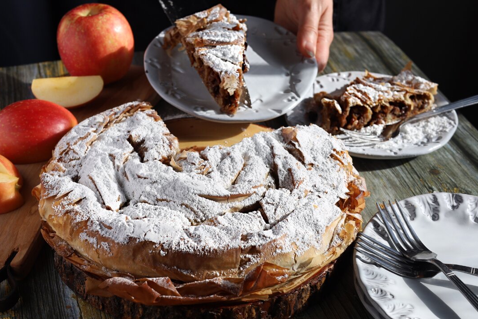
(1) Identify whichever of the red apple near (x=31, y=130) and the phyllo dough pie near (x=198, y=210) lies farther from the camera.
Solution: red apple
(2) What is the depth value of the fork near (x=399, y=125) in metres? Leave out the unit.
Solution: 0.759
(3) Looking at this photo, what's the depth of the decorative white plate near (x=262, y=77) in metres? Leave out the unit.
Solution: 0.783
(4) Let me know the length of the phyllo dough pie near (x=198, y=210). In metres, please. Leave out the unit.
Solution: 0.256
